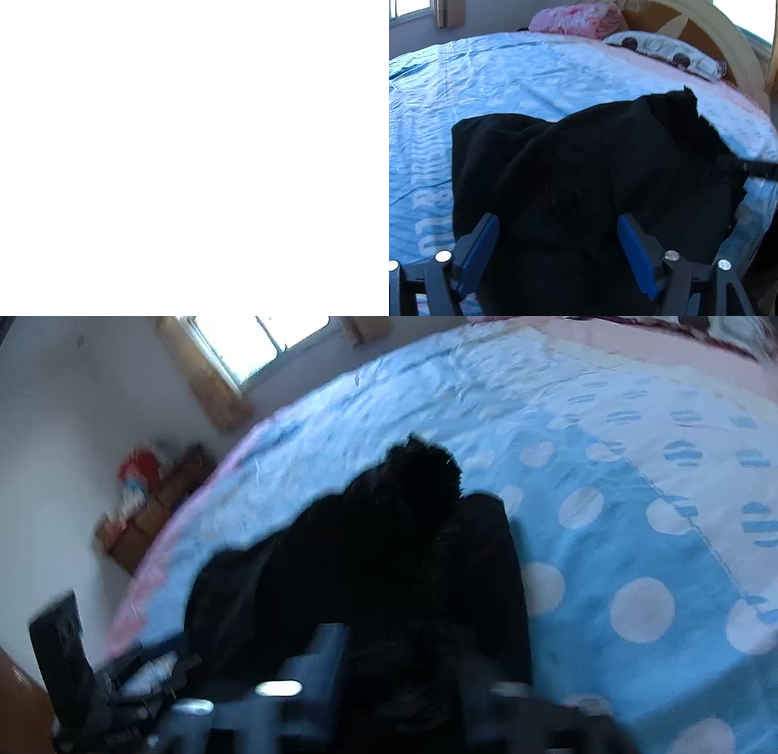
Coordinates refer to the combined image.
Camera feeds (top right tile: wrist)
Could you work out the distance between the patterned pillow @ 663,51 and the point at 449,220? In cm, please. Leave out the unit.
96.9

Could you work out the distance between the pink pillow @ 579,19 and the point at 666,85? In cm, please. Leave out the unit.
88.6

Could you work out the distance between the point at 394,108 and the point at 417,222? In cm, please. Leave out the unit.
31.0

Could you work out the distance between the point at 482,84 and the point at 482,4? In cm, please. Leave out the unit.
199.1

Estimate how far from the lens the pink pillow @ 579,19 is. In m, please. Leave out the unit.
1.012

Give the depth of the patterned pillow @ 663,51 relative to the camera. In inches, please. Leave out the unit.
30.2

